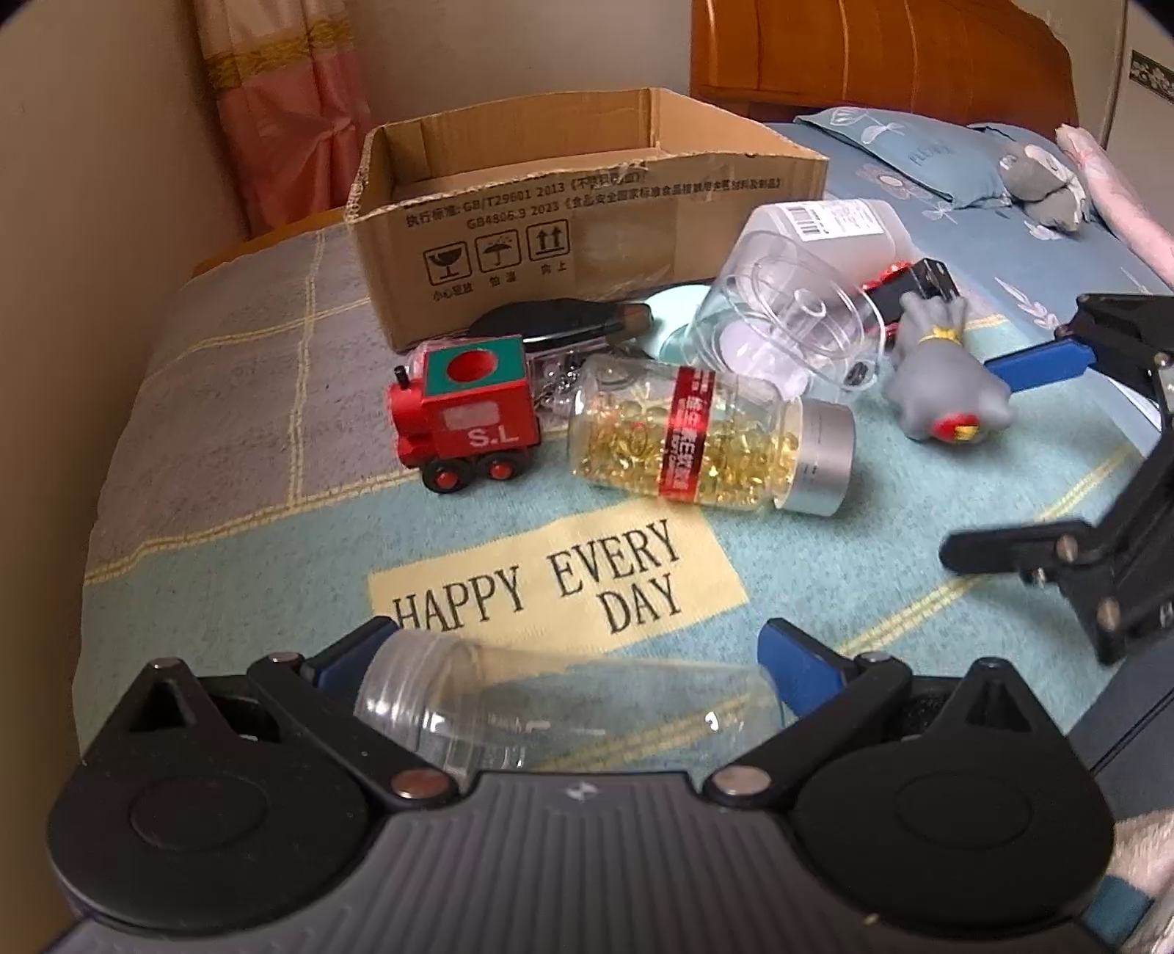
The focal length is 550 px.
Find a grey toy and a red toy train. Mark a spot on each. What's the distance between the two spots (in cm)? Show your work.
Grey toy: at (943, 392), depth ≈ 18.3 cm
Red toy train: at (467, 419), depth ≈ 17.4 cm
Gap across the image ≈ 18.4 cm
Depth gap = 18.3 - 17.4 = 0.9 cm
Straight-line distance = √(gap across the image² + depth gap²) = √(18.4² + 0.9²) = 18.4 cm
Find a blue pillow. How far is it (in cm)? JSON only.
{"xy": [952, 160], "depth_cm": 69.5}
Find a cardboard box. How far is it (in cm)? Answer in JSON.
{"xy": [475, 210], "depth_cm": 21.1}
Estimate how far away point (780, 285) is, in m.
0.19
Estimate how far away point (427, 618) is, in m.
0.17
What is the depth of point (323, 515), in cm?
19.7
